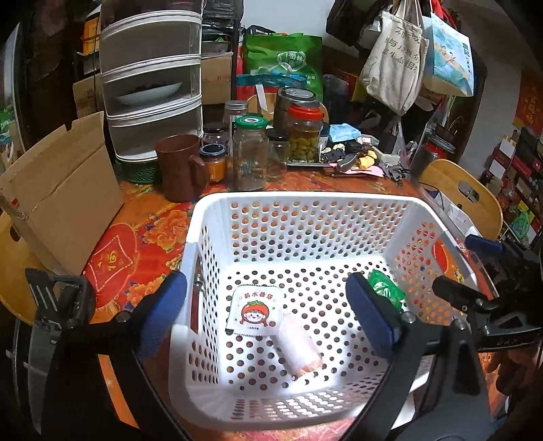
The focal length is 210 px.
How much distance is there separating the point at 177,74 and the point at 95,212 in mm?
314

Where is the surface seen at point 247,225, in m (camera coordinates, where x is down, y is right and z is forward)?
(0.014, -0.022, 0.244)

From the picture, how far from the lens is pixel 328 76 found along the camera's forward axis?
34.47 inches

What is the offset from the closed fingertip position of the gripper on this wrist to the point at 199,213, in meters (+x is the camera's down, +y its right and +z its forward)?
(-0.036, -0.064, 0.063)

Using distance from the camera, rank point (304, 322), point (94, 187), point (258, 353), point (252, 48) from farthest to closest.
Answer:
point (252, 48)
point (94, 187)
point (304, 322)
point (258, 353)

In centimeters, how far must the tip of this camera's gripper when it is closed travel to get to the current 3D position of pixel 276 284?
14.8

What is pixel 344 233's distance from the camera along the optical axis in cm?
27.2

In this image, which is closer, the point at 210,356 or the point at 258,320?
the point at 210,356

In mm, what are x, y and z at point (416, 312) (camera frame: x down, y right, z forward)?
(145, 222, 223)

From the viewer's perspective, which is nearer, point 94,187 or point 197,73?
point 94,187

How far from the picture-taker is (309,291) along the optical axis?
26.0cm

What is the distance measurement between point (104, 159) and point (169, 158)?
0.432 feet

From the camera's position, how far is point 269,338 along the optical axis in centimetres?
21.1

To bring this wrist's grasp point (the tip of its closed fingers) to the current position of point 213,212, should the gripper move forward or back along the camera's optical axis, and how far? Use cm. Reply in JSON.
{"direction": "forward", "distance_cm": 8.3}

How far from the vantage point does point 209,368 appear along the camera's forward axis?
0.463 feet

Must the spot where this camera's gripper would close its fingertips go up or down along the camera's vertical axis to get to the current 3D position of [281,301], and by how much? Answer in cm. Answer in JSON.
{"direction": "down", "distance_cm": 6.7}

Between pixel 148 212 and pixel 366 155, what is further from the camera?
pixel 366 155

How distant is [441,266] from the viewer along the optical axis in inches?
7.70

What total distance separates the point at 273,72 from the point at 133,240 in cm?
84.3

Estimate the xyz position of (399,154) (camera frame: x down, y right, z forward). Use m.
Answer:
(-0.251, 0.566, 0.726)

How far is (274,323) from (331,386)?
0.347ft

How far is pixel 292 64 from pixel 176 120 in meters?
0.676

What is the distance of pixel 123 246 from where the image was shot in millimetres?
294

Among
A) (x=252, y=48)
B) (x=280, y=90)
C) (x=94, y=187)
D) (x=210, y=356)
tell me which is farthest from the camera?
(x=252, y=48)

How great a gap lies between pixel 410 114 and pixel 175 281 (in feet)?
3.523

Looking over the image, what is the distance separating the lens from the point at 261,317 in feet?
0.716

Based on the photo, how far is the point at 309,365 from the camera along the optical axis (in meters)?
0.168
